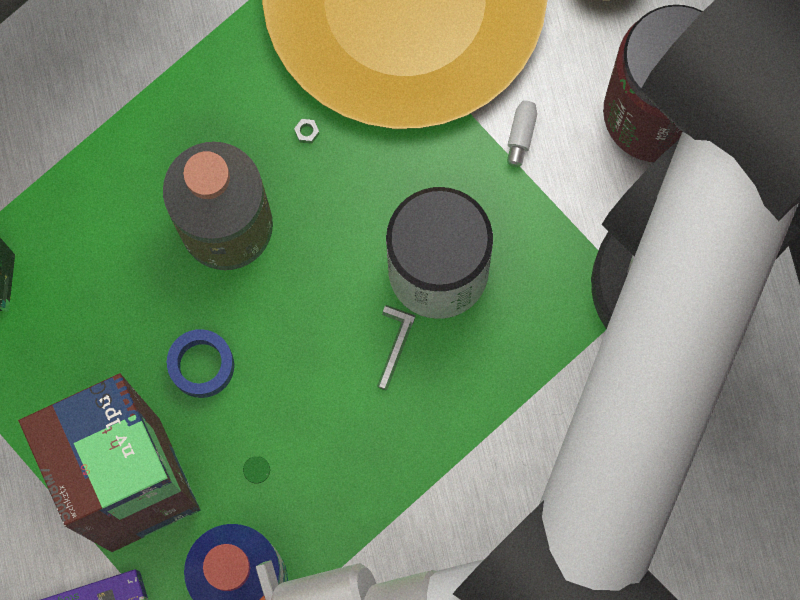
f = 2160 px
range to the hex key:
1.6 meters
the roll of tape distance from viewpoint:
1.6 meters
